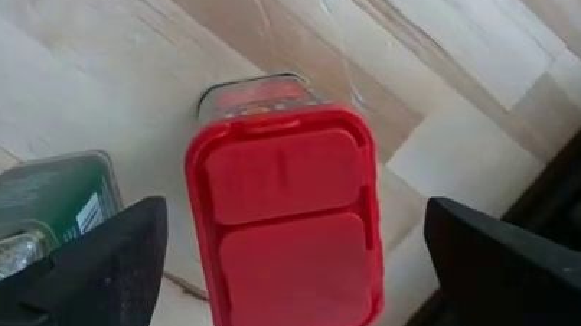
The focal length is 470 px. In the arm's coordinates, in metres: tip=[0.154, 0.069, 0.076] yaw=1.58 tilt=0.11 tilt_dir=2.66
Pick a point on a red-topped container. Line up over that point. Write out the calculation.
Red-topped container: pixel (283, 221)
Going straight down, the gripper lands at: (297, 203)
Error right in the image ≈ -0.003 m
Error up in the image ≈ -0.005 m
Image right, in the arm's axes = (cos(yaw), sin(yaw)) = (cos(1.58), sin(1.58)) = (-0.009, 1.000)
Image up, in the arm's axes = (-sin(yaw), cos(yaw)) = (-1.000, -0.009)
Move = error right × image right + error up × image up = -0.003 × (-0.009, 1.000) + (-0.005) × (-1.000, -0.009) = (0.005, -0.003) m
Target = tip + move = (0.154, 0.069) + (0.005, -0.003) = (0.159, 0.066) m
Length of the move = √(0.005² + (-0.003)²) = 0.006 m
Lined up before the move (within 0.02 m)? 0.006 < 0.02, so yes
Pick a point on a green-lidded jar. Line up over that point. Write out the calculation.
Green-lidded jar: pixel (3, 228)
Going straight down, the gripper lands at: (297, 203)
Error right in the image ≈ -0.075 m
Error up in the image ≈ -0.009 m
Image right, in the arm's axes = (cos(yaw), sin(yaw)) = (cos(1.58), sin(1.58)) = (-0.009, 1.000)
Image up, in the arm's axes = (-sin(yaw), cos(yaw)) = (-1.000, -0.009)
Move = error right × image right + error up × image up = -0.075 × (-0.009, 1.000) + (-0.009) × (-1.000, -0.009) = (0.010, -0.075) m
Target = tip + move = (0.154, 0.069) + (0.010, -0.075) = (0.164, -0.006) m
Length of the move = √(0.010² + (-0.075)²) = 0.076 m
Lined up before the move (within 0.02 m)? 0.076 ≥ 0.02, so no
